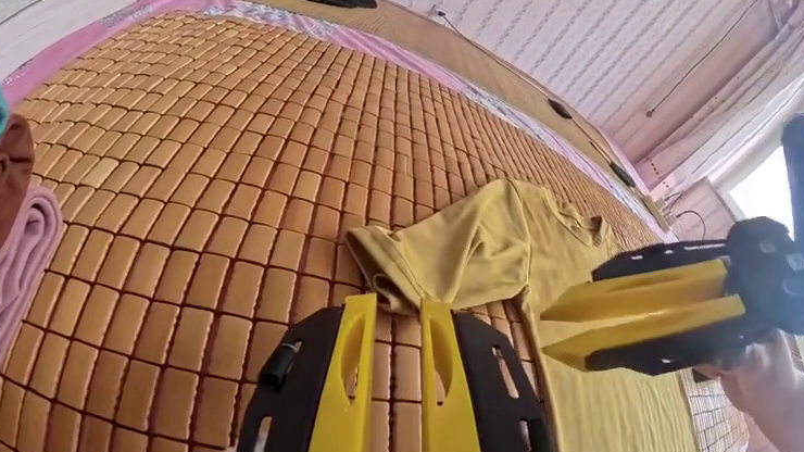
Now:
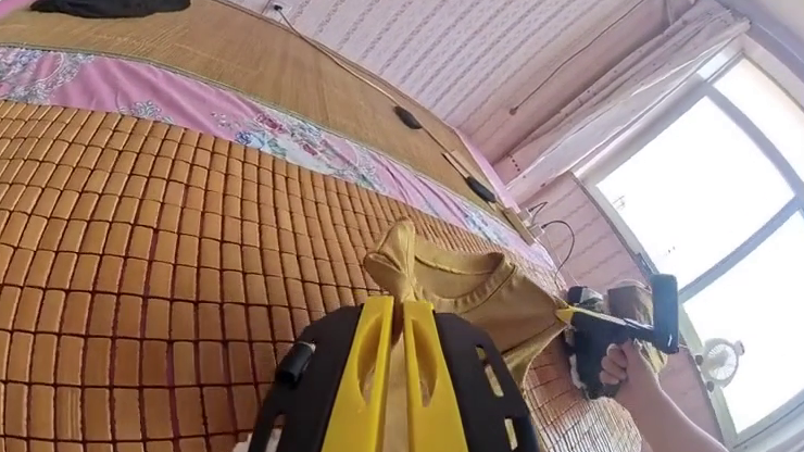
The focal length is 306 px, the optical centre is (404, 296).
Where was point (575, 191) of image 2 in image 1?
[709, 196]
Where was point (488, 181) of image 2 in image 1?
[627, 170]
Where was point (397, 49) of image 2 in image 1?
[544, 52]
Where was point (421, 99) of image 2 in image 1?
[567, 97]
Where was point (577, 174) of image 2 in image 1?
[711, 179]
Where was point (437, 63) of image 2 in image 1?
[579, 66]
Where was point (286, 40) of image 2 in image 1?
[452, 37]
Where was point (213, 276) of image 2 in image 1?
[471, 148]
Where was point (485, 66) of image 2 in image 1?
[621, 70]
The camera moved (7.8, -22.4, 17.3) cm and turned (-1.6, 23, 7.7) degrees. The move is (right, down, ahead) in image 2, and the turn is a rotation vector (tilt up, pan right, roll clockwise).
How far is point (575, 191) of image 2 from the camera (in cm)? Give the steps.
In image 1: (709, 196)
Lens distortion: too large to triangulate
Depth ≈ 176.3 cm
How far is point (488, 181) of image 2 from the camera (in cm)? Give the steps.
In image 1: (627, 170)
Lens distortion: too large to triangulate
Depth ≈ 134.1 cm
